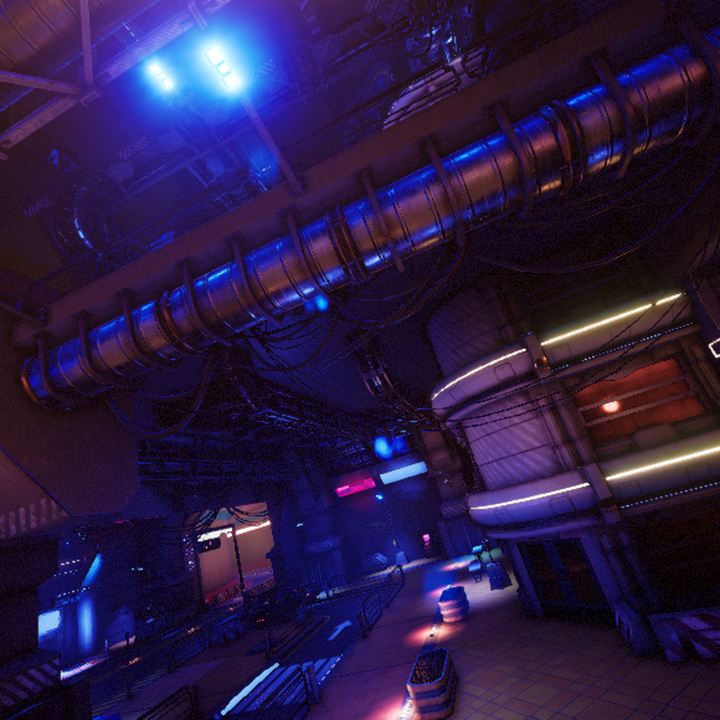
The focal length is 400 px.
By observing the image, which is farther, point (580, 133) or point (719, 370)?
point (719, 370)

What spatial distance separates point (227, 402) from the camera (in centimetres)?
1820

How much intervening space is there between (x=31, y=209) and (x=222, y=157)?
9517mm

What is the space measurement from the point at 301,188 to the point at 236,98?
393 inches

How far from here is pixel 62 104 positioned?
7.58m

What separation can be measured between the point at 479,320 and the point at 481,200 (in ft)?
26.1

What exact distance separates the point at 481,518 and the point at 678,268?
10.6 metres

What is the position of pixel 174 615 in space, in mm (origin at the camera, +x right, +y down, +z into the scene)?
(-18563, 25462, 38706)

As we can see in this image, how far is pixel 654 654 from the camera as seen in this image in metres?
10.4

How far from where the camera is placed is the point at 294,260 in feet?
30.5

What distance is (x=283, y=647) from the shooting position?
20.2 meters

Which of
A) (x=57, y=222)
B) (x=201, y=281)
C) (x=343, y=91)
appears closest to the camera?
(x=201, y=281)

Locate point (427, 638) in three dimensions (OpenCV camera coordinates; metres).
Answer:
(2.67, 11.13, 15.80)

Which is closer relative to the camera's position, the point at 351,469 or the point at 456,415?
the point at 456,415

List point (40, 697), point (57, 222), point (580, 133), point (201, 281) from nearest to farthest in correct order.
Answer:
point (580, 133)
point (201, 281)
point (40, 697)
point (57, 222)

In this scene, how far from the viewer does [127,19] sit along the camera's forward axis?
701 centimetres

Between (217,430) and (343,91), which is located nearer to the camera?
(217,430)

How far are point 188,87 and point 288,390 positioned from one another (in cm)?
1446

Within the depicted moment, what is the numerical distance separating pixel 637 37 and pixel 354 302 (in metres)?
10.1

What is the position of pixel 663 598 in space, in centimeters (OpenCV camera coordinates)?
(891, 704, 1190)

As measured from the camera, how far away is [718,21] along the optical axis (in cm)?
836

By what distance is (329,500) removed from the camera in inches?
1467

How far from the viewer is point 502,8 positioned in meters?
15.9
